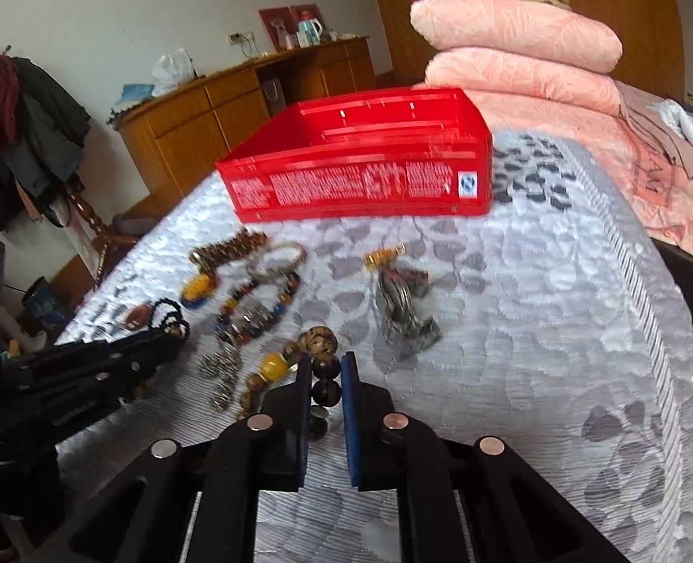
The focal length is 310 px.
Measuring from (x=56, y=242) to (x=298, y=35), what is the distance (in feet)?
7.083

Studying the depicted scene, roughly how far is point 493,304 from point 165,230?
36.8 centimetres

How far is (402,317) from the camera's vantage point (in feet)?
0.545

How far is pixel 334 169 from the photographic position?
0.240m

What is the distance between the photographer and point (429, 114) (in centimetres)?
38.1

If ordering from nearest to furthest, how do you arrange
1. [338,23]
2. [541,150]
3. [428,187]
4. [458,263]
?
1. [458,263]
2. [428,187]
3. [541,150]
4. [338,23]

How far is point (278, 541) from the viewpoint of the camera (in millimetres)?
101

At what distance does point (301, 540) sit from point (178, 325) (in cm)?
15.2

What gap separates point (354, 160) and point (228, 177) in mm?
122

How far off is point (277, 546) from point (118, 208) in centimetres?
203.4

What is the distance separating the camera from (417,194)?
240 millimetres

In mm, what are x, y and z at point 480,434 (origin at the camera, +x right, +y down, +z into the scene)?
(64, 71, 125)

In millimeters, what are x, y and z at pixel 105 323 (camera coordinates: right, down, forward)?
(-231, 41, 235)

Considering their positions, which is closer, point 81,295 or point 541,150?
point 541,150

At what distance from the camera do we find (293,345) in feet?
0.584

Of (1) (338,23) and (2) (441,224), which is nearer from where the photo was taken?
(2) (441,224)

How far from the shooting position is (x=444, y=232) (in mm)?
235

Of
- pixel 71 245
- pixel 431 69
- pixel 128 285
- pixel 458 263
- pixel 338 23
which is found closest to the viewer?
pixel 458 263

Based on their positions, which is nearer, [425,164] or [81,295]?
[425,164]

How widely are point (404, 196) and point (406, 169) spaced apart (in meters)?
0.025

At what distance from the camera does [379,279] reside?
7.24 inches

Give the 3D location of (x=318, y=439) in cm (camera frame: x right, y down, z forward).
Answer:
(-1.3, 7.6, 13.7)

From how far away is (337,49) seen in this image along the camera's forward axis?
6.568ft
